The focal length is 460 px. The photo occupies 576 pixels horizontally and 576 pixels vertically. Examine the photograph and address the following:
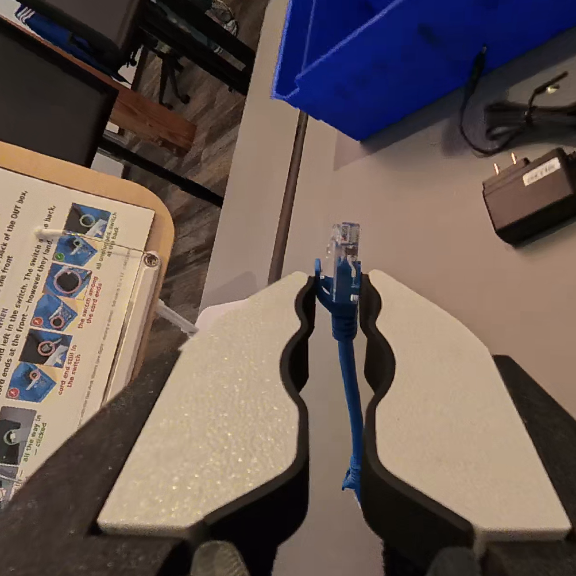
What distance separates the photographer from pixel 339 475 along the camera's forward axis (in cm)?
35.3

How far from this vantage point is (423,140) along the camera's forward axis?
15.78 inches

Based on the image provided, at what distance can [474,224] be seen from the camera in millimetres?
328

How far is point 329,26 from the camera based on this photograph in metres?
0.483

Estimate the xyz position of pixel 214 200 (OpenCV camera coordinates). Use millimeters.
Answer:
(-185, -231, 1274)

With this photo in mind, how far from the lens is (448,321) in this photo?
0.334 ft

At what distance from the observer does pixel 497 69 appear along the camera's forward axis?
360 millimetres

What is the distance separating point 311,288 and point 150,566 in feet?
0.247

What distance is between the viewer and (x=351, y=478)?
173 mm

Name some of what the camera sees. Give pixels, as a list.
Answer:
- blue cord (348, 381)

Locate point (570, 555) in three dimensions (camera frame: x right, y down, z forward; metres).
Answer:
(0.037, 0.035, 0.055)

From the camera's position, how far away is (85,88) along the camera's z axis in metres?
1.081

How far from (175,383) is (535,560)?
0.065 meters
